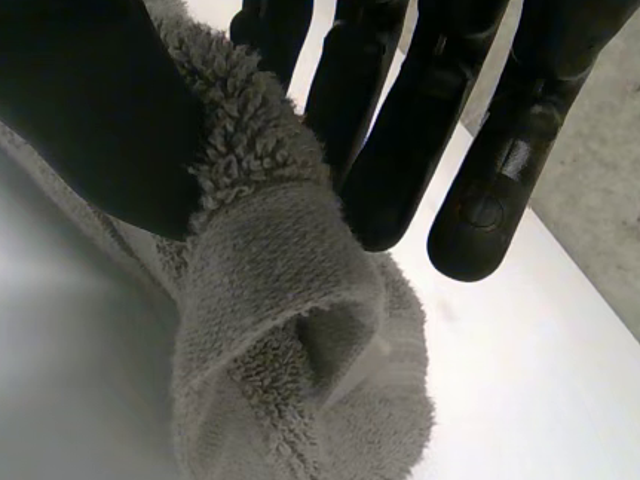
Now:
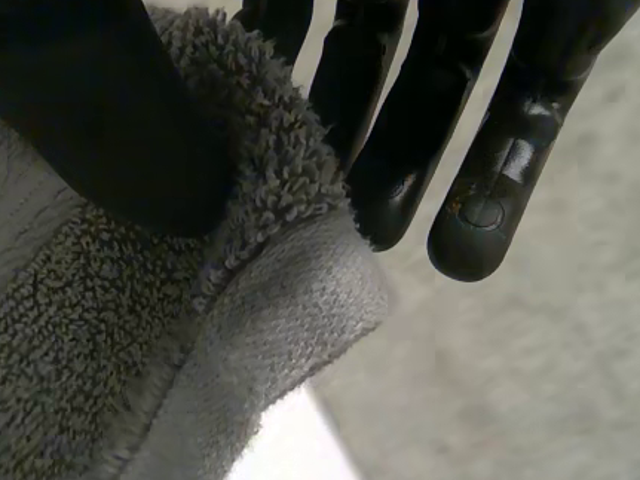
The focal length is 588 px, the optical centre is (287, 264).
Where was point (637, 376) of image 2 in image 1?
out of view
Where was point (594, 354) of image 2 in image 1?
out of view
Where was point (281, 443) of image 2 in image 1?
[624, 381]
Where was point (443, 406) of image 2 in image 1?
out of view
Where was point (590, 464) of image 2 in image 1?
out of view
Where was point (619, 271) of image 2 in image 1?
out of view
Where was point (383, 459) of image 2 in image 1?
out of view
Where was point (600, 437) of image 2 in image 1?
out of view
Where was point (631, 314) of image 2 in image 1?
out of view
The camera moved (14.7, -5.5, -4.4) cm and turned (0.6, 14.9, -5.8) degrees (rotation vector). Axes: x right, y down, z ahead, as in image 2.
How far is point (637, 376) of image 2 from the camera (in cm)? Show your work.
Match in image 1: out of view, so can't triangulate
Depth by eye ≈ 57.4 cm
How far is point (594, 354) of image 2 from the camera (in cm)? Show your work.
Match in image 1: out of view, so can't triangulate
Depth by eye ≈ 58.9 cm
